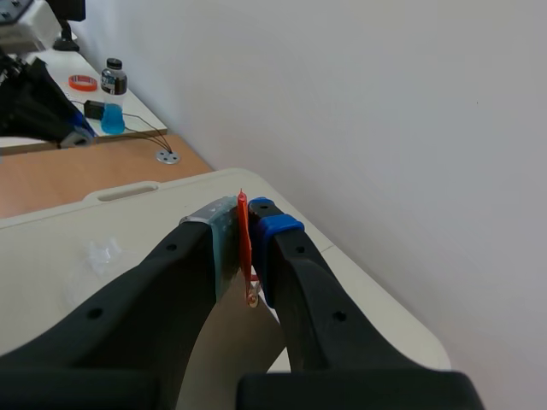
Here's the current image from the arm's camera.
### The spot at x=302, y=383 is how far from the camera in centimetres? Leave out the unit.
4.2

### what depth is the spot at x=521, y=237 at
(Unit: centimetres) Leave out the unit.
54.5

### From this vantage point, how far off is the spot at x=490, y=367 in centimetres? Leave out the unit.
64.1

